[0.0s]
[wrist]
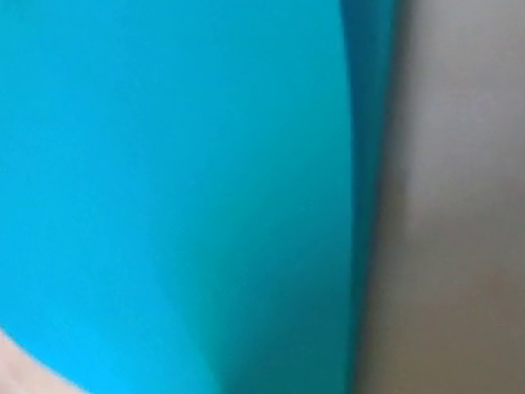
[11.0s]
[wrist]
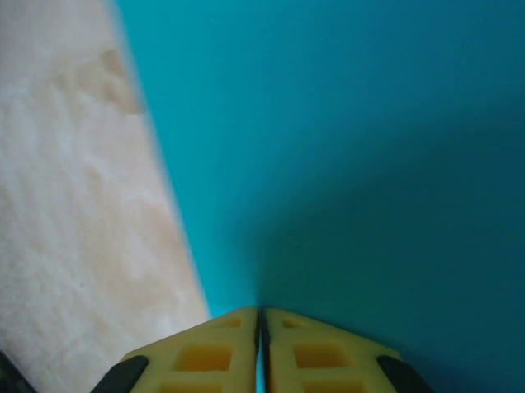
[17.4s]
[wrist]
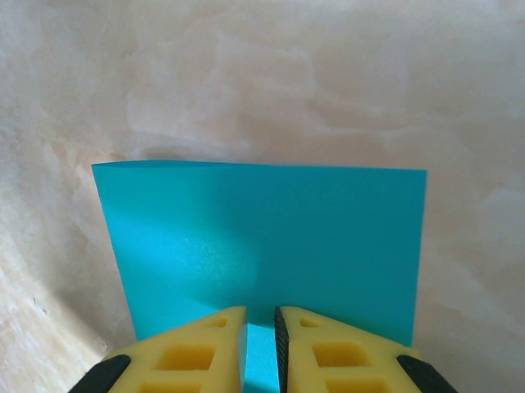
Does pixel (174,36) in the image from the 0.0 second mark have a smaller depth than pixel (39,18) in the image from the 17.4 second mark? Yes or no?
Yes.
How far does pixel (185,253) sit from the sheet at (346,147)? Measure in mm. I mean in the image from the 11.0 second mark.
67 mm.
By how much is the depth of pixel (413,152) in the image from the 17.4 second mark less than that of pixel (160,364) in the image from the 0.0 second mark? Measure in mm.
31 mm.
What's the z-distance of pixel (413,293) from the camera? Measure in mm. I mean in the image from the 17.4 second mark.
71 mm.
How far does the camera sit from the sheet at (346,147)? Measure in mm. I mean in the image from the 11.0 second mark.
64 mm.
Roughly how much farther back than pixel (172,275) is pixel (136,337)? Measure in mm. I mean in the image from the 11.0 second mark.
33 mm.
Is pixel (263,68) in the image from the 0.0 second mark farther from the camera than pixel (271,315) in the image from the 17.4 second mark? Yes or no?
No.
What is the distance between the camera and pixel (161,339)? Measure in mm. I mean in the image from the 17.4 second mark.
70 mm.
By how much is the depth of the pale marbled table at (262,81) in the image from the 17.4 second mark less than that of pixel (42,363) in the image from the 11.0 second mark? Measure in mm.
199 mm.
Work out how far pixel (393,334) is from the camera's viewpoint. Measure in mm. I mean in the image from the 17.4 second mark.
76 mm.
